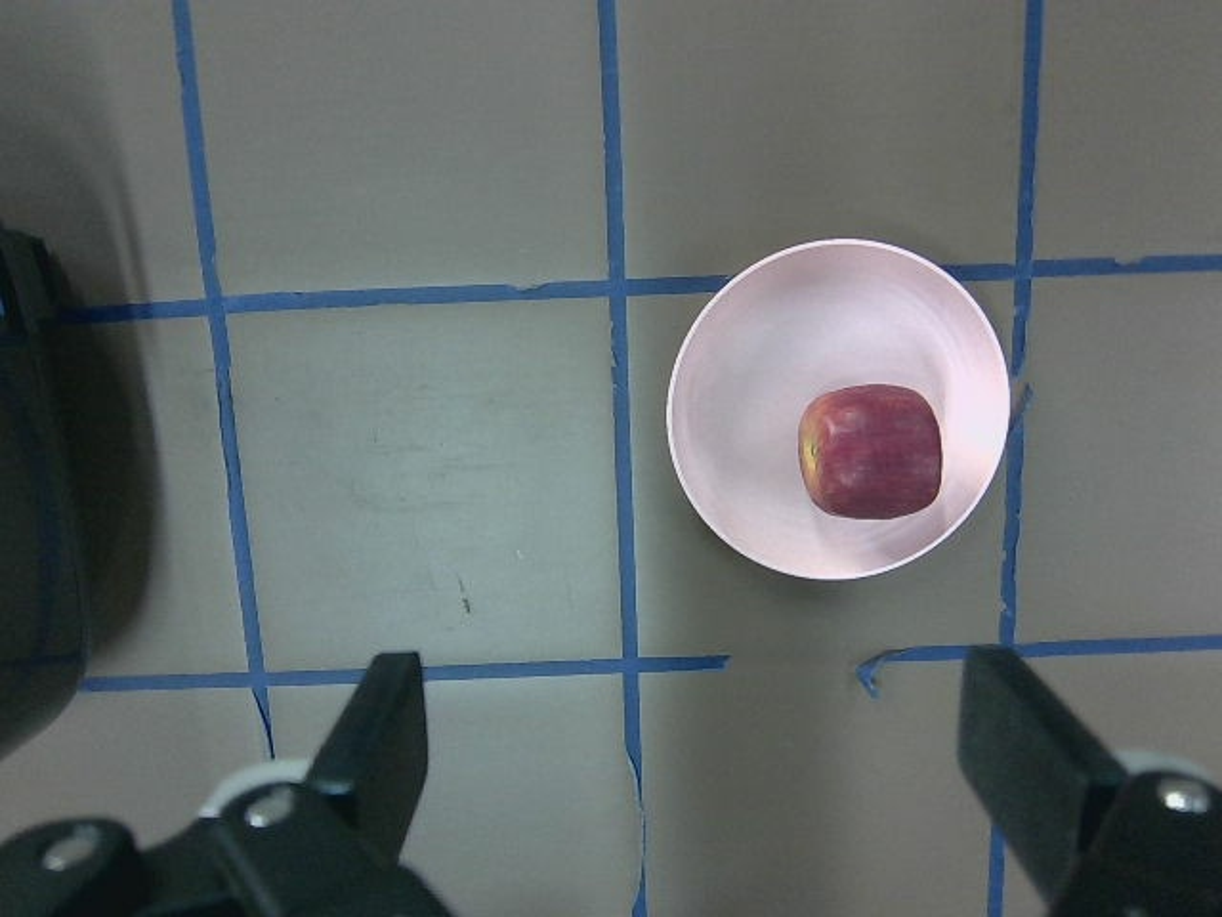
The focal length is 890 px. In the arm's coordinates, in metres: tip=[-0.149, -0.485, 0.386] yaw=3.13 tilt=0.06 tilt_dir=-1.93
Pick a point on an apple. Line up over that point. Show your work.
Apple: pixel (867, 438)
Where the gripper would land: (648, 422)
Offset right in the picture ≈ 0.111 m
Offset up in the picture ≈ -0.001 m
Picture right, in the arm's axes = (cos(yaw), sin(yaw)) = (cos(3.13), sin(3.13)) = (-1.000, 0.012)
Picture up, in the arm's axes = (-sin(yaw), cos(yaw)) = (-0.012, -1.000)
Move = offset right · picture right + offset up · picture up = 0.111 · (-1.000, 0.012) + (-0.001) · (-0.012, -1.000) = (-0.111, 0.002) m
Goal = tip + move = (-0.149, -0.485) + (-0.111, 0.002) = (-0.260, -0.483) m
Length of the move = √((-0.111)² + 0.002²) = 0.111 m
Lined up to begin with (within 0.02 m)? 0.111 ≥ 0.02, so no
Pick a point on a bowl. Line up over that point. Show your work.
Bowl: pixel (825, 316)
Where the gripper would land: (648, 422)
Offset right in the picture ≈ 0.103 m
Offset up in the picture ≈ 0.062 m
Picture right, in the arm's axes = (cos(yaw), sin(yaw)) = (cos(3.13), sin(3.13)) = (-1.000, 0.012)
Picture up, in the arm's axes = (-sin(yaw), cos(yaw)) = (-0.012, -1.000)
Move = offset right · picture right + offset up · picture up = 0.103 · (-1.000, 0.012) + 0.062 · (-0.012, -1.000) = (-0.104, -0.061) m
Goal = tip + move = (-0.149, -0.485) + (-0.104, -0.061) = (-0.253, -0.546) m
Length of the move = √((-0.104)² + (-0.061)²) = 0.121 m
Lined up to begin with (within 0.02 m)? 0.121 ≥ 0.02, so no
